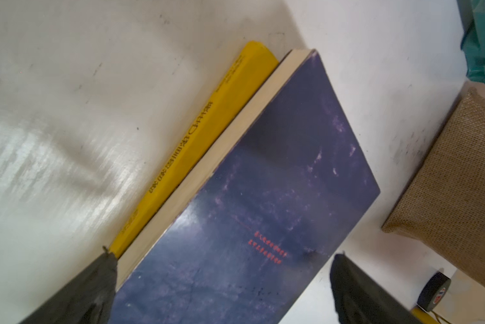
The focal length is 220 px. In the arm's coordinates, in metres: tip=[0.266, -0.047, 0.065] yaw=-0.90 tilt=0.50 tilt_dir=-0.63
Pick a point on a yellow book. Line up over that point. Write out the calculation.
Yellow book: pixel (255, 63)
Spot straight below the gripper: (204, 233)
Error right in the picture ≈ 0.039 m
Error up in the picture ≈ 0.078 m
Picture right, in the arm's axes = (cos(yaw), sin(yaw)) = (cos(-0.90), sin(-0.90)) = (0.622, -0.783)
Picture up, in the arm's axes = (-sin(yaw), cos(yaw)) = (0.783, 0.622)
Move = error right × picture right + error up × picture up = 0.039 × (0.622, -0.783) + 0.078 × (0.783, 0.622) = (0.085, 0.018) m
Target = tip + move = (0.266, -0.047) + (0.085, 0.018) = (0.351, -0.029) m
Distance to move = √(0.085² + 0.018²) = 0.087 m
Lined up already (within 0.02 m)? 0.087 ≥ 0.02, so no
